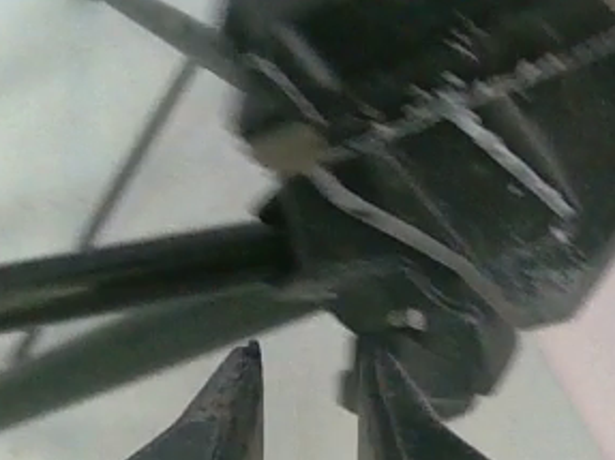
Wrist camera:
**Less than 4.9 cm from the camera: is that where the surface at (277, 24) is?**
no

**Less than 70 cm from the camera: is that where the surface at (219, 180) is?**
yes

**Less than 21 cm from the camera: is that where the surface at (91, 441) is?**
no

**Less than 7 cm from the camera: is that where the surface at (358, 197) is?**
no

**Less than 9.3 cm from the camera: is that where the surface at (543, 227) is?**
no

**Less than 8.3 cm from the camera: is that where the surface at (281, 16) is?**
no

